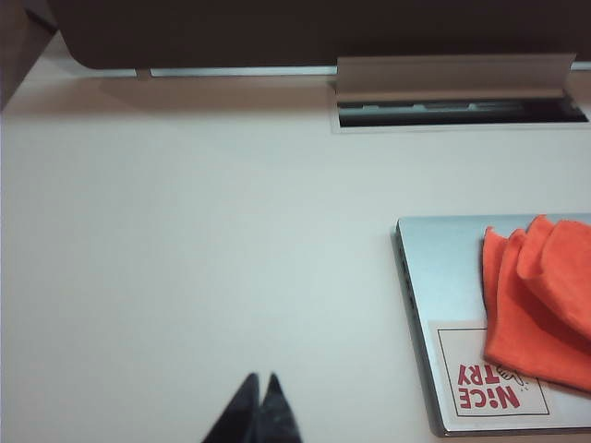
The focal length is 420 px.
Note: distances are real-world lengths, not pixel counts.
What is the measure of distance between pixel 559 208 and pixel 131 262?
51.1cm

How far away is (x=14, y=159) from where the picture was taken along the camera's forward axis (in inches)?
22.79

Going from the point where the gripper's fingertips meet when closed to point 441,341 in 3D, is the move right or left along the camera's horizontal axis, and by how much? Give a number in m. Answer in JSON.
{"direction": "right", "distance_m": 0.136}

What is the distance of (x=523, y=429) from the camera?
0.338 m

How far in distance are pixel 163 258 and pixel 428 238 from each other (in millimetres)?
295

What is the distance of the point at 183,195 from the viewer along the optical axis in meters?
0.534

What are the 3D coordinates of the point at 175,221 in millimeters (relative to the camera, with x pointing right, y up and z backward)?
(-154, 1, -505)

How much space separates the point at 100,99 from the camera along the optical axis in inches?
26.37

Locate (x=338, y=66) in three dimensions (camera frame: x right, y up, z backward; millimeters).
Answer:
(54, 242, -652)

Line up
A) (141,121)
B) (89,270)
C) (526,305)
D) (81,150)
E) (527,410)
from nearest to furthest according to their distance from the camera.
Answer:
(527,410) → (526,305) → (89,270) → (81,150) → (141,121)

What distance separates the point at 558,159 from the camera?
1.886 ft

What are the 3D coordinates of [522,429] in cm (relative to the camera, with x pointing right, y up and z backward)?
(17.6, -16.7, -33.8)

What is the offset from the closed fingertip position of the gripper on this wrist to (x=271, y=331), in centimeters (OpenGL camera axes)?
(-2.2, -7.0, -31.8)

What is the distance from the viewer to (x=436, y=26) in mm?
630

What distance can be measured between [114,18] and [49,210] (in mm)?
305

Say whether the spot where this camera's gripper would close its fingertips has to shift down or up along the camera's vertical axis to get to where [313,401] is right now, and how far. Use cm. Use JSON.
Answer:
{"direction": "down", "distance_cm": 11.9}

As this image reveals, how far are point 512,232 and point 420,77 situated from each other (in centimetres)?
31.6

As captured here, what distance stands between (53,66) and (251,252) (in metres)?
0.549

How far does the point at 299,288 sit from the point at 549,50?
565mm

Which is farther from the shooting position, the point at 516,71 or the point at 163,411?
the point at 516,71

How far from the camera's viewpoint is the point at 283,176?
55.6 centimetres

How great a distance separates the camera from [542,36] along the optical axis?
64.4 cm

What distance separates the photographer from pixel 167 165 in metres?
0.570

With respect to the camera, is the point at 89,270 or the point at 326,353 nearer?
the point at 326,353

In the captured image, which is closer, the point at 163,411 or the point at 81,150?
the point at 163,411

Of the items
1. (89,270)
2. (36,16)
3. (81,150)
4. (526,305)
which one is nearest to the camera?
(526,305)

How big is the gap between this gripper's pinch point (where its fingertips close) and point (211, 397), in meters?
0.310
